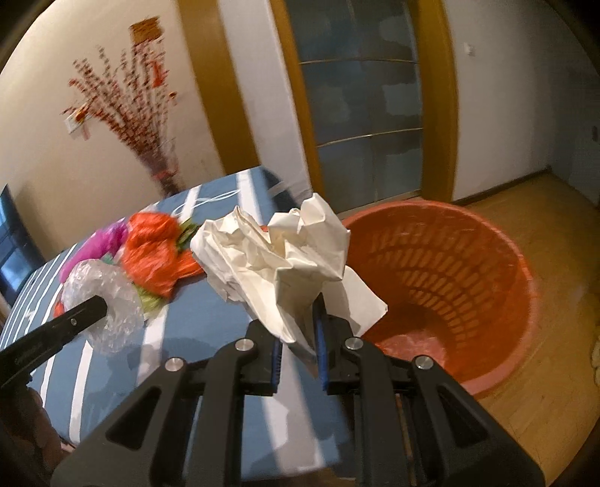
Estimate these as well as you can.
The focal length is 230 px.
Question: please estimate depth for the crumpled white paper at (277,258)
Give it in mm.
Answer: ~95 mm

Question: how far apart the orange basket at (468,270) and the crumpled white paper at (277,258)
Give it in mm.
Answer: ~345 mm

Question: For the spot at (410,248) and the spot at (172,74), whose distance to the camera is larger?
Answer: the spot at (172,74)

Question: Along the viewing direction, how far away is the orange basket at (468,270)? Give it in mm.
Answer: ~293 mm

